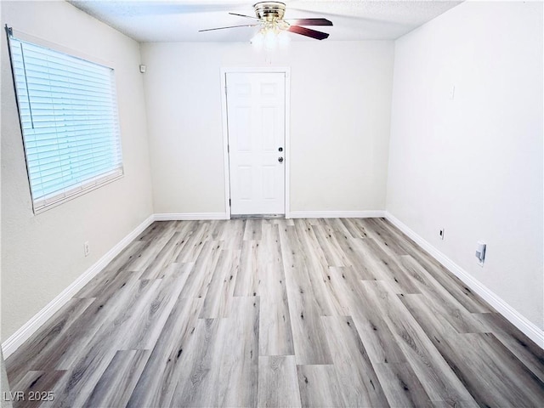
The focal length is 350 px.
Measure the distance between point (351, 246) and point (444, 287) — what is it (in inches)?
46.4

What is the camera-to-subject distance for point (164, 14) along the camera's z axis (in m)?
3.30

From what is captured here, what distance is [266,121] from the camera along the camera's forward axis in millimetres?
4926

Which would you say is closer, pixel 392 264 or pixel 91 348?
pixel 91 348

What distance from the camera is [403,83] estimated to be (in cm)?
447

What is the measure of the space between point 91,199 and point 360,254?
9.10 ft

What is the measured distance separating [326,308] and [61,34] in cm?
308

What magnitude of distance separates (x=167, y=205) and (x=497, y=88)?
13.7 feet

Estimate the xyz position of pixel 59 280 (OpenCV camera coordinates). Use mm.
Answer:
(-1693, 605, 2787)

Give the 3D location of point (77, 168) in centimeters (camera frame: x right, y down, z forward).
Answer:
(-173, -31, 312)

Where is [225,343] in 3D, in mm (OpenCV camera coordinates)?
(-306, 923, 2312)

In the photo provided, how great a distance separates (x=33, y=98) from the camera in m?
2.51

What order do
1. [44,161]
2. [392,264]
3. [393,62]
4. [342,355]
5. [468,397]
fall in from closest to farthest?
[468,397] < [342,355] < [44,161] < [392,264] < [393,62]

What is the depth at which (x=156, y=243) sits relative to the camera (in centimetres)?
421

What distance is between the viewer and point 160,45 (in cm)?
462

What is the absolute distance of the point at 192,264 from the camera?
141 inches

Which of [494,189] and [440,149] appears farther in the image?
[440,149]

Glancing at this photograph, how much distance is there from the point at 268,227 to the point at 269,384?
2.91 m

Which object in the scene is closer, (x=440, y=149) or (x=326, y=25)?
(x=326, y=25)

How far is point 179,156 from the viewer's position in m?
4.96

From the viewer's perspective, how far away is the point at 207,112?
4.84m

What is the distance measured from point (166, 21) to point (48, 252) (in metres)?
2.48

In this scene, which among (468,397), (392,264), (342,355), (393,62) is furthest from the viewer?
(393,62)
